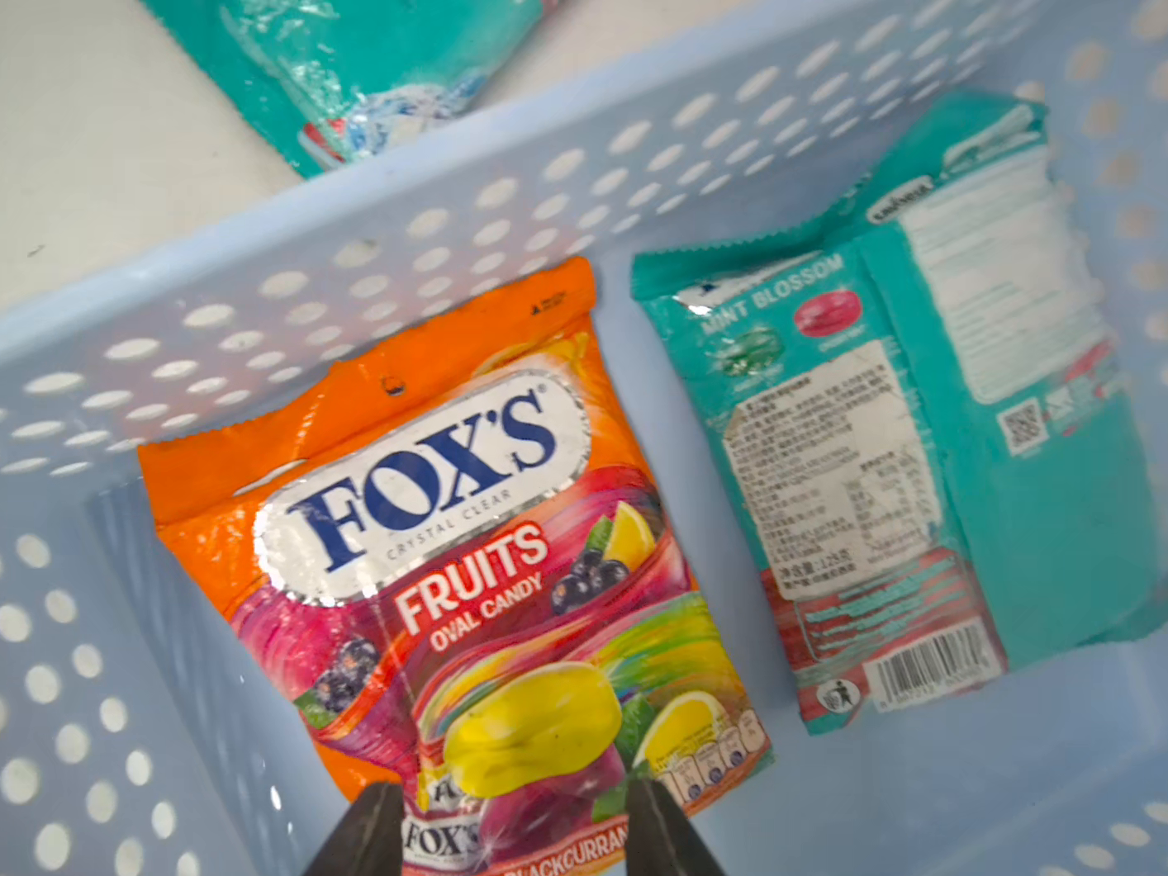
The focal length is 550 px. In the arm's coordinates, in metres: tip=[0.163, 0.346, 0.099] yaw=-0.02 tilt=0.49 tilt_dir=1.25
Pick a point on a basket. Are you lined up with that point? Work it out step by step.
Basket: pixel (32, 772)
Where the gripper would land: (483, 690)
Offset right in the image ≈ -0.099 m
Offset up in the image ≈ -0.005 m
Image right, in the arm's axes = (cos(yaw), sin(yaw)) = (cos(-0.02), sin(-0.02)) = (1.000, -0.020)
Image up, in the arm's axes = (-sin(yaw), cos(yaw)) = (0.020, 1.000)
Move = offset right · image right + offset up · image up = -0.099 · (1.000, -0.020) + (-0.005) · (0.020, 1.000) = (-0.099, -0.003) m
Goal = tip + move = (0.163, 0.346) + (-0.099, -0.003) = (0.064, 0.343) m
Distance to move = √((-0.099)² + (-0.003)²) = 0.099 m
Lined up (within 0.02 m)? 0.099 ≥ 0.02, so no
